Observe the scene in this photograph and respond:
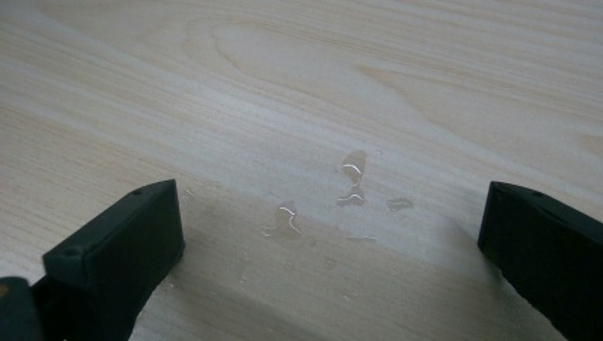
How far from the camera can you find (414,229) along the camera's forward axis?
0.099 metres

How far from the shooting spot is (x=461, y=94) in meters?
0.124

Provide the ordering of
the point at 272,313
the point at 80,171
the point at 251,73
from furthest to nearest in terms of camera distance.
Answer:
the point at 251,73 > the point at 80,171 > the point at 272,313

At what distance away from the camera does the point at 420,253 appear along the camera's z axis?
0.312ft

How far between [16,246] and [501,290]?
0.149m

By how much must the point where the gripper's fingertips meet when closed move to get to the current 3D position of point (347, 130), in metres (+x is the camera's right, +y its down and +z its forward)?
(0.009, -0.022, 0.004)

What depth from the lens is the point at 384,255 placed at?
0.311 feet

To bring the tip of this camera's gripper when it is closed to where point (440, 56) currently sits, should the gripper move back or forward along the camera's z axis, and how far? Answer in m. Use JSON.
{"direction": "forward", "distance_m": 0.022}

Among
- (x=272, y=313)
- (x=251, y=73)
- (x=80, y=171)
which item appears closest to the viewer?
(x=272, y=313)

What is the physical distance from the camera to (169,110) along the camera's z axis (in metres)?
0.122

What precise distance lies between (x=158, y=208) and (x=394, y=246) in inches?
2.70

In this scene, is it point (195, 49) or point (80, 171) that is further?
point (195, 49)

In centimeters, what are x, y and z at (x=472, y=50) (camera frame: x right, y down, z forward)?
(7.6, -5.3, 13.5)

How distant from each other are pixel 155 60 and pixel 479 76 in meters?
0.139

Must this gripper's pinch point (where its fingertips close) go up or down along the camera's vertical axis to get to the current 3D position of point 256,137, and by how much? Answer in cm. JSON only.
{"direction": "up", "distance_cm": 1.9}

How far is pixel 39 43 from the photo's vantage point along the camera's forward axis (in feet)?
0.460

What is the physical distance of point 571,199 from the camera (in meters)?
0.103

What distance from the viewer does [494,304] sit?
88 mm

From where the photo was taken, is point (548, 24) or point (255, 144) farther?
point (548, 24)

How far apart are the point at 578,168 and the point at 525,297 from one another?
0.219ft

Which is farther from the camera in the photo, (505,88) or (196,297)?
(505,88)

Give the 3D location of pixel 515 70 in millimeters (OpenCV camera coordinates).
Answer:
(91, -42, 130)

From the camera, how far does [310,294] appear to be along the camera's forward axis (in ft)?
0.295

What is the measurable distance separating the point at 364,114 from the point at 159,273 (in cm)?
8.8

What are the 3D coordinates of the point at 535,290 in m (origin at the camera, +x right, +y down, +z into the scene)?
(0.052, 0.027, 0.068)

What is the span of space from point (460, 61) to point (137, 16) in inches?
5.94

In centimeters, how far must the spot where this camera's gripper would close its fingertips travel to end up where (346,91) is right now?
4.1
